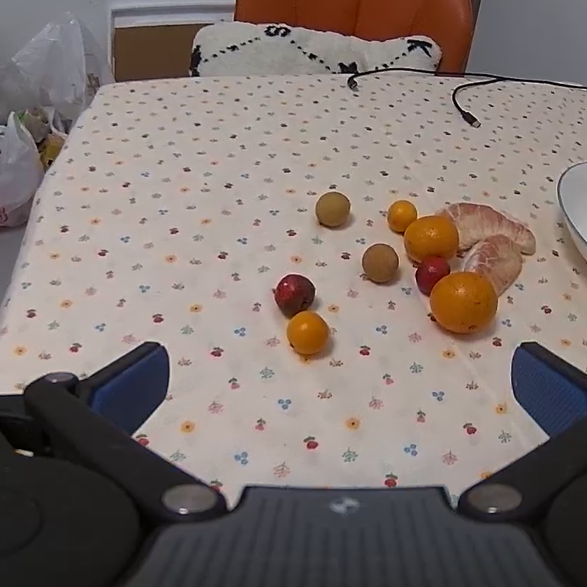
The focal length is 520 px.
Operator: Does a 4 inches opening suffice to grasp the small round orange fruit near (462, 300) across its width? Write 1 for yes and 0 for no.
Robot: 1
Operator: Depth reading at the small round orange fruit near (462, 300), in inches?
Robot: 12.3 inches
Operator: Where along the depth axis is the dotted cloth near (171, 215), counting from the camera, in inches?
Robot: 15.5 inches
